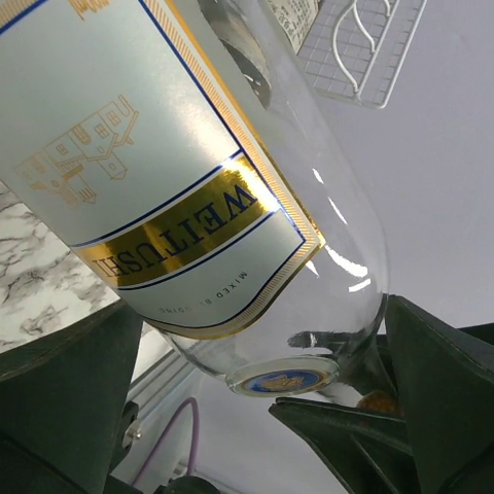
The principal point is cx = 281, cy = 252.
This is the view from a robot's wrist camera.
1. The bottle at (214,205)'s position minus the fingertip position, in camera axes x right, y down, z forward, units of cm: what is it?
(-0.8, -2.9, -5.9)
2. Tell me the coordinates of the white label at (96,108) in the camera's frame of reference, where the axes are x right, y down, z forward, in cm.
(-3.5, -2.7, 7.6)
